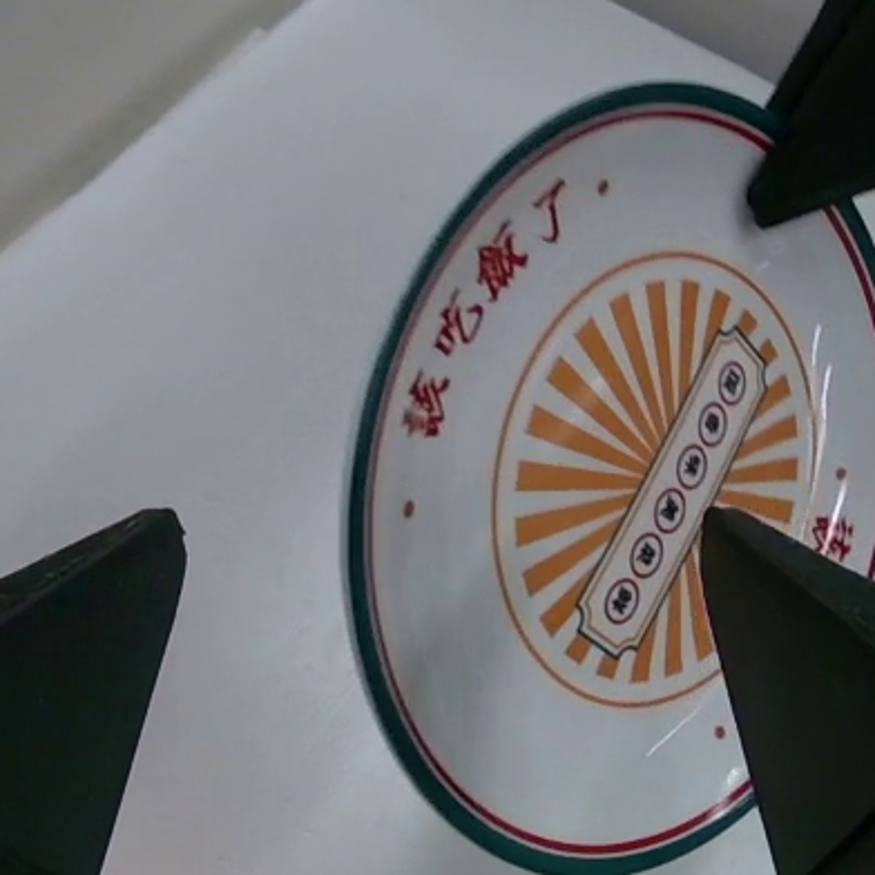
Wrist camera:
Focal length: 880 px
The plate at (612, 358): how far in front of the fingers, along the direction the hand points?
~54 mm
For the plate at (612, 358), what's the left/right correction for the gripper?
right: 38 mm
